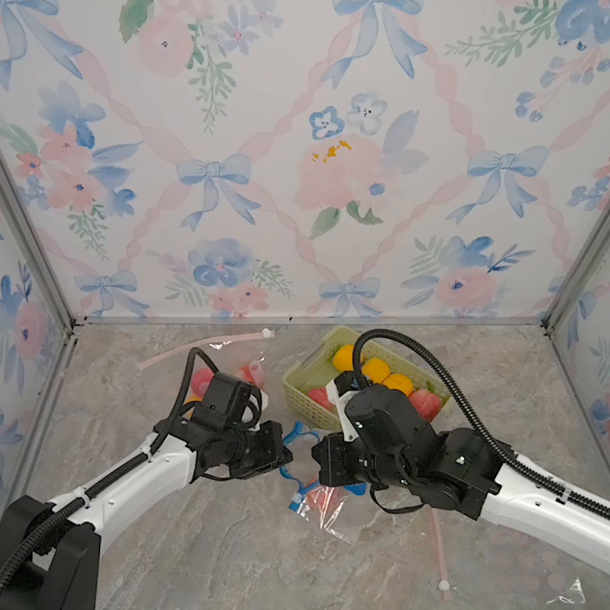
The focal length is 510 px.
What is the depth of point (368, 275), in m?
1.168
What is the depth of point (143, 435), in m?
1.025
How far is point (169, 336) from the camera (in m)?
1.199
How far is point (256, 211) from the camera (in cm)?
103.8
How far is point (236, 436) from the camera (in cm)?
73.5
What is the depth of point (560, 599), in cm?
82.3
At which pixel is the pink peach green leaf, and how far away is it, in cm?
(326, 498), 75.6 cm
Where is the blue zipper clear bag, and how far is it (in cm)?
(328, 508), 76.0 cm
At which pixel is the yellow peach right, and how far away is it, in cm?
(398, 382), 104.1 cm
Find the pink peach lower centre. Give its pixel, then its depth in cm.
(203, 377), 97.0 cm
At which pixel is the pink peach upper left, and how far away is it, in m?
(317, 396), 1.007 m
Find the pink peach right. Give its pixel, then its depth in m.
(428, 405), 1.001 m
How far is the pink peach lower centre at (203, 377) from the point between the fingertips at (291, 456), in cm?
23.9
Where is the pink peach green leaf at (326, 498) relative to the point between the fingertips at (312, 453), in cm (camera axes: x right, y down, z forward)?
2.2, 6.8, 0.8
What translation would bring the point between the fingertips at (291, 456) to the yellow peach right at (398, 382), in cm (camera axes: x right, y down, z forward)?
22.4, -12.2, 18.1
